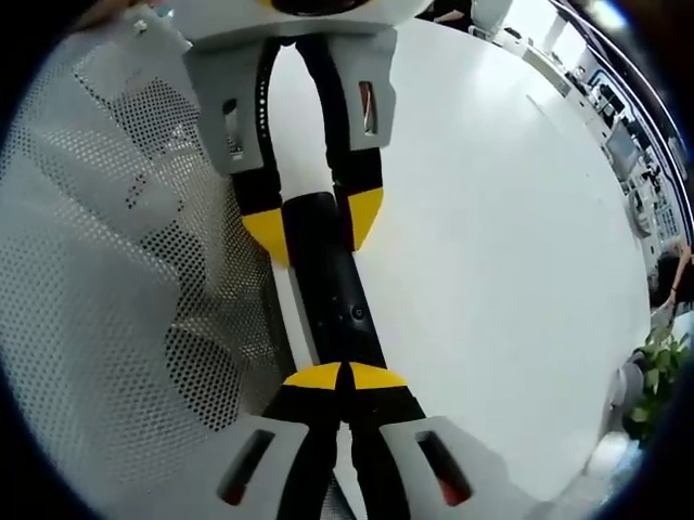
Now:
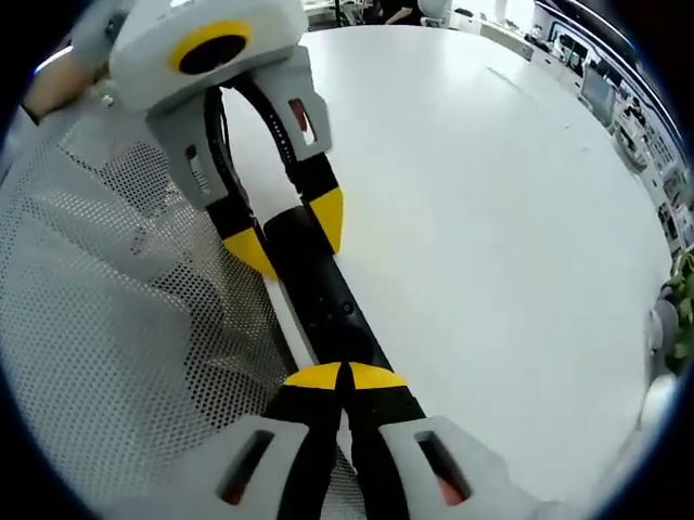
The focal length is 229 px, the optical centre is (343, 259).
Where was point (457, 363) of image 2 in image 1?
[447, 382]
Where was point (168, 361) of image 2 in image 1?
[149, 333]
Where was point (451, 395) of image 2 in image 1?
[435, 411]
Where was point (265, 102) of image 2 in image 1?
[333, 75]
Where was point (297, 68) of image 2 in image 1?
[380, 50]
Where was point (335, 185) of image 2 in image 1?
[380, 184]
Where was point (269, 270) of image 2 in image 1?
[282, 255]
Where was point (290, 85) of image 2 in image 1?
[366, 64]
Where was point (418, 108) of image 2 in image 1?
[457, 118]
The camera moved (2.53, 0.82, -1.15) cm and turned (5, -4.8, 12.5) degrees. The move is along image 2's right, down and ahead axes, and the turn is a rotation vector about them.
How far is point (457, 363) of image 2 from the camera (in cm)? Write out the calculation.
Match in image 1: (447, 382)
Lens distortion: too large to triangulate
Estimated depth: about 12.9 cm
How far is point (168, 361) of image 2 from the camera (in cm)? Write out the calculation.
Match in image 1: (149, 333)
Lens distortion: too large to triangulate
Estimated depth: about 12.2 cm
